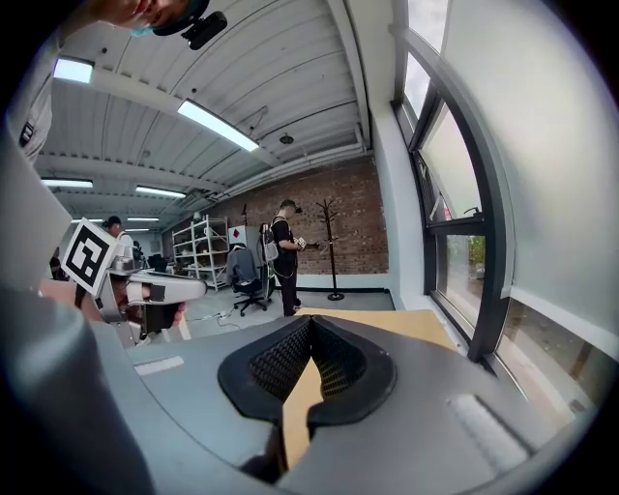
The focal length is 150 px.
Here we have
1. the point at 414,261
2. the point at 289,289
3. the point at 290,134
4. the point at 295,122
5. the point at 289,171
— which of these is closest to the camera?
the point at 414,261

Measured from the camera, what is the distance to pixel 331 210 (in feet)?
9.024

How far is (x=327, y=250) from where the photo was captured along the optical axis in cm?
286.4

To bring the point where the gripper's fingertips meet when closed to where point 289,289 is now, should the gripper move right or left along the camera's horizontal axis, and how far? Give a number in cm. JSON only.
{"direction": "left", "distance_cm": 21.6}

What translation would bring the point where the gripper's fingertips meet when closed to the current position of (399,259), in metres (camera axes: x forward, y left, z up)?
(1.220, -0.924, -0.107)

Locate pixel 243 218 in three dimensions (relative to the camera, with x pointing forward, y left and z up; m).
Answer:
(3.690, 1.749, 0.662)

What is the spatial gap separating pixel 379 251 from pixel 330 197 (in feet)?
4.496

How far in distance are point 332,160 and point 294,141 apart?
0.807 metres

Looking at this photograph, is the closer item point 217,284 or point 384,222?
point 384,222

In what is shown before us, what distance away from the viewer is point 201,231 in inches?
156.40

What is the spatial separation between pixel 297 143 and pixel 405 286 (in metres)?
2.888

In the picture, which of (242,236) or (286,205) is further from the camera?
(242,236)

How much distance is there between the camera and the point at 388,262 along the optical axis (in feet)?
7.882

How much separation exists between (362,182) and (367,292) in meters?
2.051

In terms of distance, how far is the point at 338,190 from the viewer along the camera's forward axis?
105.03 inches

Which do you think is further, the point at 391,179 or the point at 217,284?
the point at 217,284

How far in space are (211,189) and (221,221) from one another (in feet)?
3.141

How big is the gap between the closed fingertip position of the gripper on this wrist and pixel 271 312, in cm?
243.7

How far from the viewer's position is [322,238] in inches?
112.87

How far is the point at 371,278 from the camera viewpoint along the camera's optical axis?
2.538m

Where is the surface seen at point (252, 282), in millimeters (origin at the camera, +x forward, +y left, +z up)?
(2475, 997, -700)

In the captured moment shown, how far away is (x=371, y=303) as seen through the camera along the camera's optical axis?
214.4 cm

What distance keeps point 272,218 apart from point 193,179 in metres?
2.322

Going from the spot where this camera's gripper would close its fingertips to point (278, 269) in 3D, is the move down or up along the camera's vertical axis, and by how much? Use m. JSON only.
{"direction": "down", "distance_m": 0.241}

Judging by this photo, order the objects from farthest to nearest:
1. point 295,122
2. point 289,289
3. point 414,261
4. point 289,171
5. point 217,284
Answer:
point 217,284
point 289,171
point 295,122
point 289,289
point 414,261

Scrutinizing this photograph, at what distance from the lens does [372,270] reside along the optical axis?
252.3 centimetres

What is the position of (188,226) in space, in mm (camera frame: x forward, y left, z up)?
(4851, 4811, 679)
